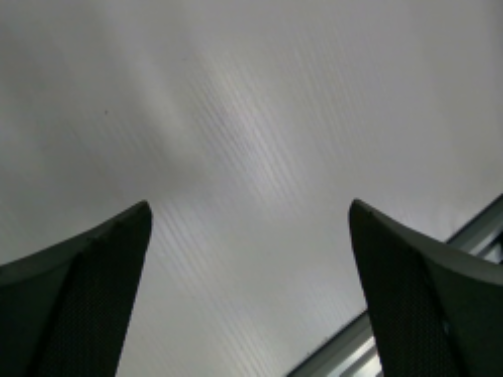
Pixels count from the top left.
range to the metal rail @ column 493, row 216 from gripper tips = 32 cm
